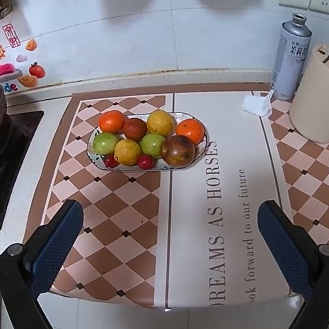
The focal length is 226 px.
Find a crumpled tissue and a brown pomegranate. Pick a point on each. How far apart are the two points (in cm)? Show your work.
Crumpled tissue: pixel (258, 104), depth ≈ 56.8 cm
Brown pomegranate: pixel (178, 150), depth ≈ 42.9 cm
Difference across the image ≈ 25.0 cm
Depth difference = 56.8 - 42.9 = 13.9 cm
Straight-line distance = sqrt(difference across the image^2 + depth difference^2) = sqrt(25.0^2 + 13.9^2) = 28.6 cm
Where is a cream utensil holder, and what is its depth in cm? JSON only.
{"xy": [326, 99], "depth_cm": 39.6}
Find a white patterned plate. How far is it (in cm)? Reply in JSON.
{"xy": [91, 154], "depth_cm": 50.6}
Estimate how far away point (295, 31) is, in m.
0.426
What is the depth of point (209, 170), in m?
0.480
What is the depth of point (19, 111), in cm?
69.1
